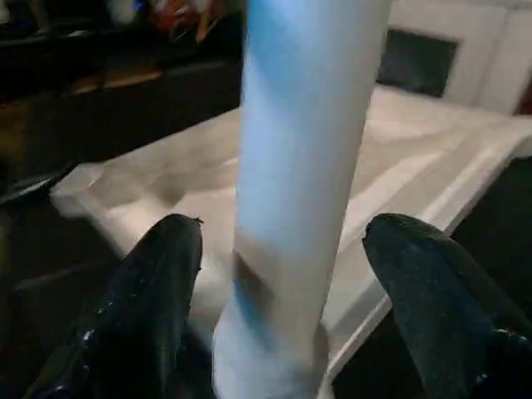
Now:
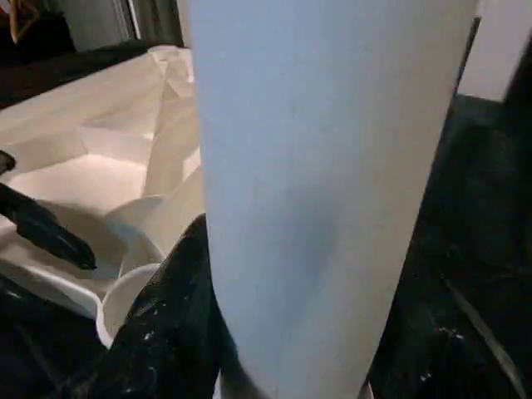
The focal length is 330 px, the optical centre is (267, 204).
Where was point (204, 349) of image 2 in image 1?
on the gripper
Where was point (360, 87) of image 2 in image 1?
out of view
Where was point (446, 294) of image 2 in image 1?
on the gripper
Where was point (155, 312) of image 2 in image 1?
on the gripper
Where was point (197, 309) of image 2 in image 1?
on the gripper
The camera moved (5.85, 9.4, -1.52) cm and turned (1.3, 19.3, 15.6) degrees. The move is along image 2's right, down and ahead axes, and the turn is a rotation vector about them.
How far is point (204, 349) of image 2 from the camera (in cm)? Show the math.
Match in image 1: it moves with the camera, so can't triangulate
Estimated depth ≈ 6.5 cm
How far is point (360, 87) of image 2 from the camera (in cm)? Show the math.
Match in image 1: out of view, so can't triangulate
Estimated depth ≈ 4.2 cm
